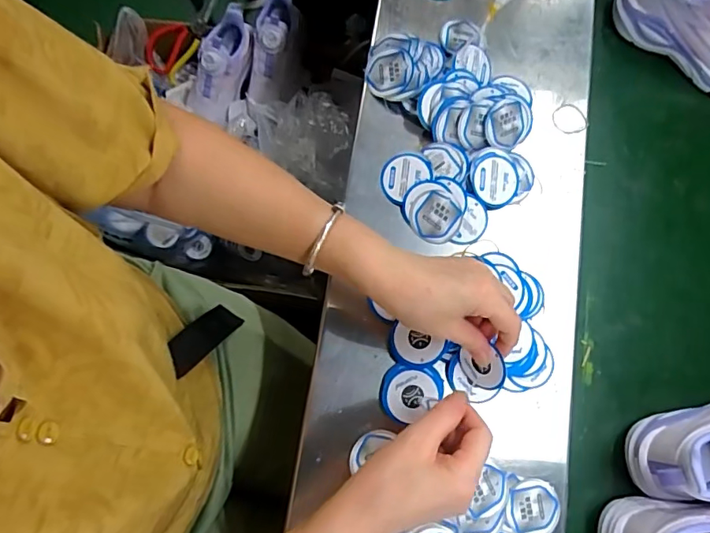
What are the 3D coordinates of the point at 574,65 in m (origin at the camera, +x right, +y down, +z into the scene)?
(0.232, -0.212, 0.505)

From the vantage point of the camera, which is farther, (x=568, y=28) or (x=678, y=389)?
(x=568, y=28)

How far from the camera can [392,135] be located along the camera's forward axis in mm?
492

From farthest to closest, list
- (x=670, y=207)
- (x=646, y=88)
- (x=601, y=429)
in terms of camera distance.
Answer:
(x=646, y=88) > (x=670, y=207) > (x=601, y=429)

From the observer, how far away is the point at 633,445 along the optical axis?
0.423 metres

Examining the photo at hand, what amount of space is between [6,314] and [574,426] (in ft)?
1.439

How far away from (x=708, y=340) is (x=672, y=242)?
10.8 cm

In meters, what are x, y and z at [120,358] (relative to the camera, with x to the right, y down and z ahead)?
(-0.132, 0.054, 0.313)

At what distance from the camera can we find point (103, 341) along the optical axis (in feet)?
0.987

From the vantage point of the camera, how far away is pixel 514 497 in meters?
0.408

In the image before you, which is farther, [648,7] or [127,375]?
[648,7]

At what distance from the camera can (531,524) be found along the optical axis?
0.403 m

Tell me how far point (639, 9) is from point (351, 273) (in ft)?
1.485

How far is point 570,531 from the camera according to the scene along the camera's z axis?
16.84 inches

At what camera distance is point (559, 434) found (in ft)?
1.406

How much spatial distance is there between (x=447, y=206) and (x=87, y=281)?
290mm

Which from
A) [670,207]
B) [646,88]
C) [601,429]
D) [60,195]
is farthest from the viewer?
[646,88]

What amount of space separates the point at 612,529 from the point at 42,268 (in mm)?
460

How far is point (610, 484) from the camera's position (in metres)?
0.439

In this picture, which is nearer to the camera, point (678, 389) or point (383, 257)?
point (383, 257)

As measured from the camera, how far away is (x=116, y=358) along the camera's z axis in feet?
1.021

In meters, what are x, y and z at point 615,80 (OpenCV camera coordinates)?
(0.304, -0.215, 0.548)

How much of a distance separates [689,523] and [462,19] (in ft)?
1.679
